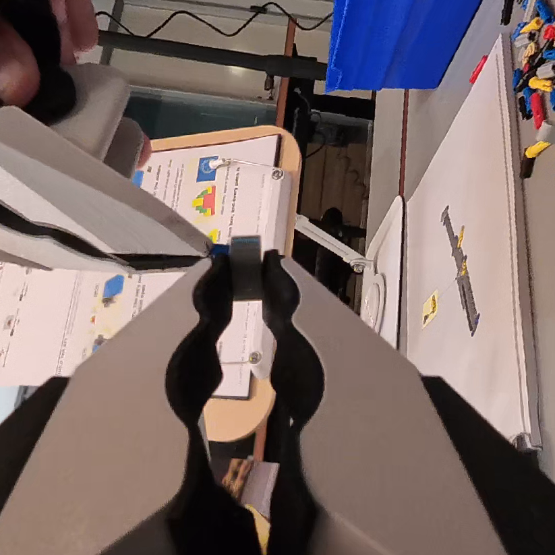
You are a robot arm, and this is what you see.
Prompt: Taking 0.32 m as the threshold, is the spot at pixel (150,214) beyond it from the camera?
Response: No

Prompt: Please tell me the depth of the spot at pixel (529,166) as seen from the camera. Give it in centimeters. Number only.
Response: 31.5

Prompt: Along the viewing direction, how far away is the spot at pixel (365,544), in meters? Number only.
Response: 0.065

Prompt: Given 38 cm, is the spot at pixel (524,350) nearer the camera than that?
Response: Yes

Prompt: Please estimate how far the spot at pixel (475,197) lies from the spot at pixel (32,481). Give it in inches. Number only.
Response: 14.2

